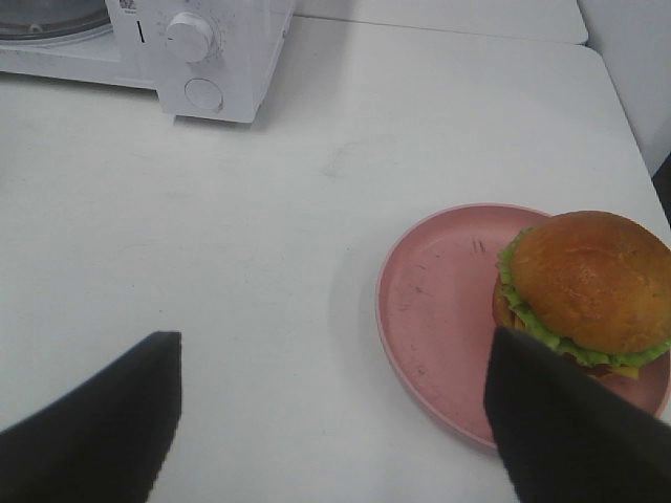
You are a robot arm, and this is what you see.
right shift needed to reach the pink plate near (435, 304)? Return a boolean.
True
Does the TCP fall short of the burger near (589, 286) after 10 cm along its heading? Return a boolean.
True
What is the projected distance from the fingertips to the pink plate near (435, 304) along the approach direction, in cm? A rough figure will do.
I'd say 26 cm.
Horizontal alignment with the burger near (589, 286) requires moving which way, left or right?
I'm going with right.
